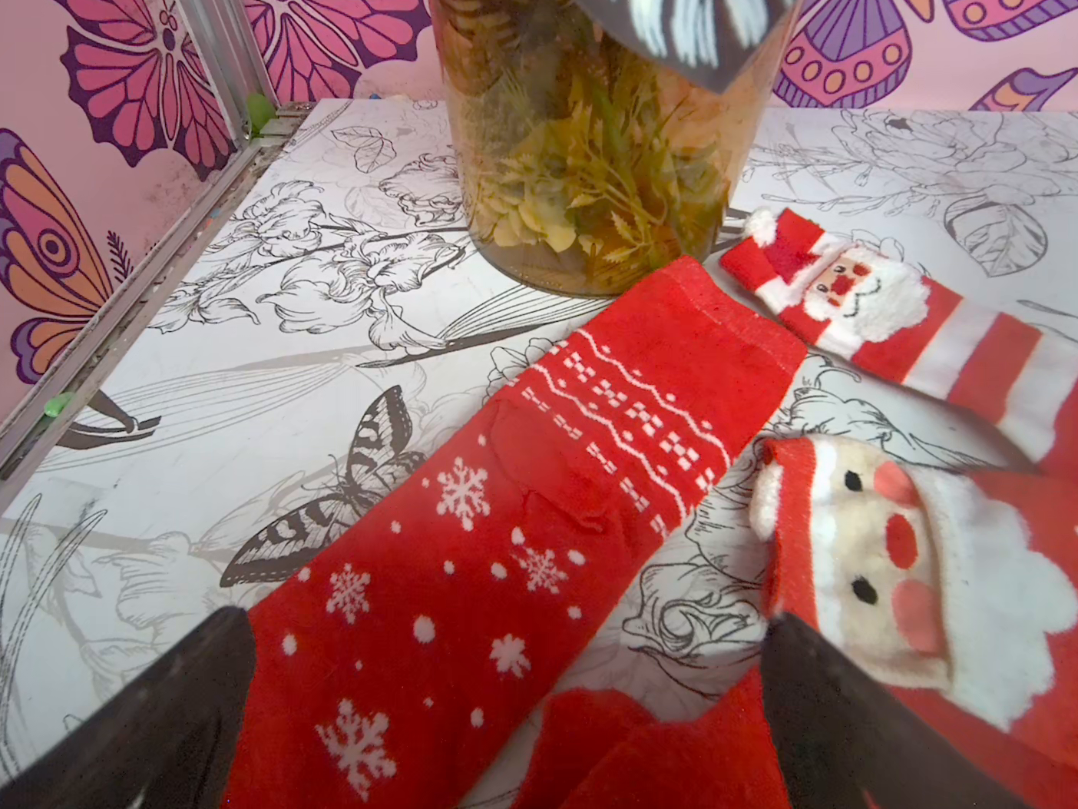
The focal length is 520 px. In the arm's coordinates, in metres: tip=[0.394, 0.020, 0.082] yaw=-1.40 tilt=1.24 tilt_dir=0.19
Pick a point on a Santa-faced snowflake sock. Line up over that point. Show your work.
Santa-faced snowflake sock: pixel (417, 638)
Where the gripper would land: (519, 722)
Offset right in the image ~ -0.030 m
Offset up in the image ~ 0.019 m
Image right, in the arm's axes = (cos(yaw), sin(yaw)) = (cos(-1.40), sin(-1.40)) = (0.170, -0.985)
Image up, in the arm's axes = (-sin(yaw), cos(yaw)) = (0.985, 0.170)
Move = offset right * image right + offset up * image up = -0.030 * (0.170, -0.985) + 0.019 * (0.985, 0.170) = (0.014, 0.033) m
Target = tip + move = (0.394, 0.020) + (0.014, 0.033) = (0.408, 0.053) m
Distance to move = sqrt(0.014**2 + 0.033**2) = 0.036 m
Lined up to begin with (within 0.02 m)? 0.036 >= 0.02, so no
